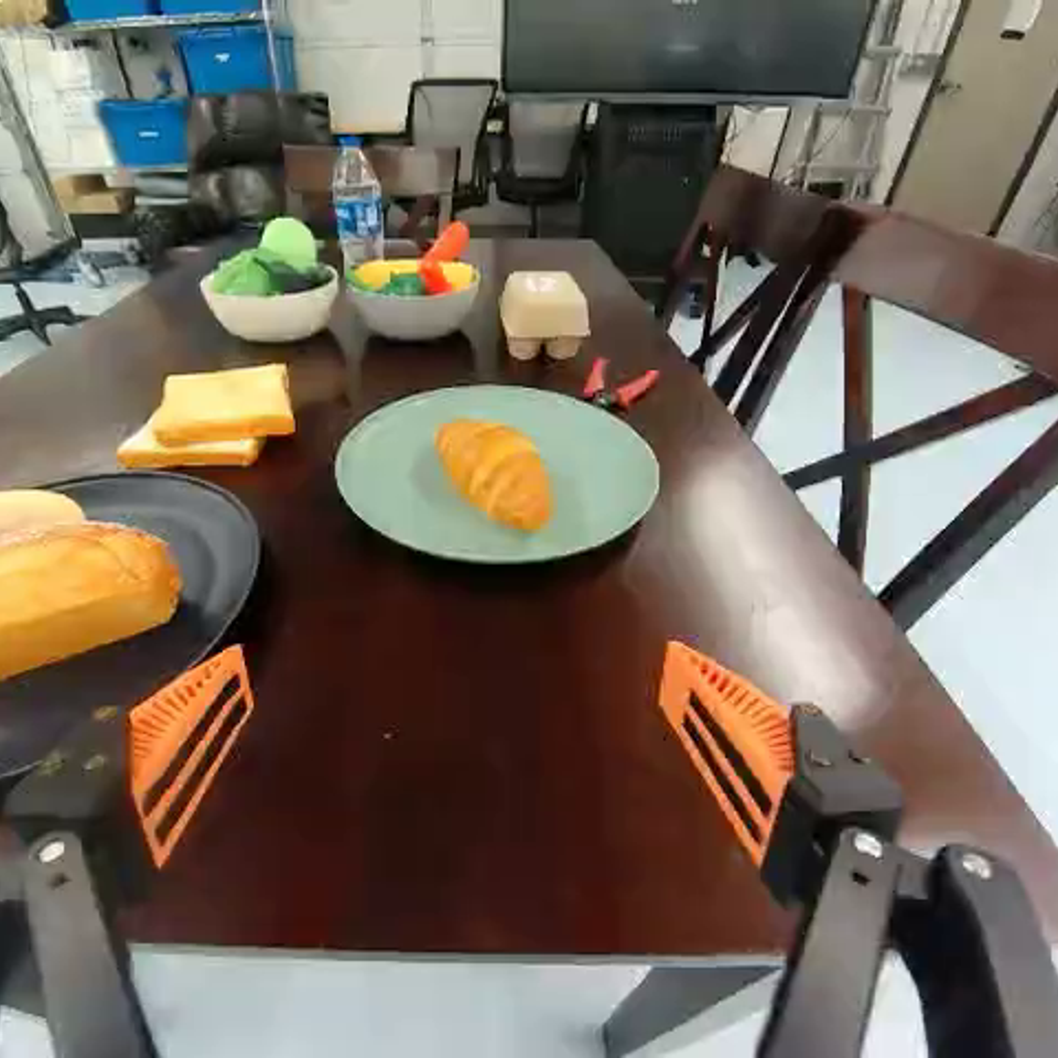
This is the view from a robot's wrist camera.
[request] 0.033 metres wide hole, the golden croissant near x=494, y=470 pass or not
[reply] Nope.
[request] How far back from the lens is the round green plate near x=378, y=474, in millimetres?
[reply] Around 429 millimetres.
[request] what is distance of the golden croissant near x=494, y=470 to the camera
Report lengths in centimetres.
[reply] Around 38.1 centimetres.
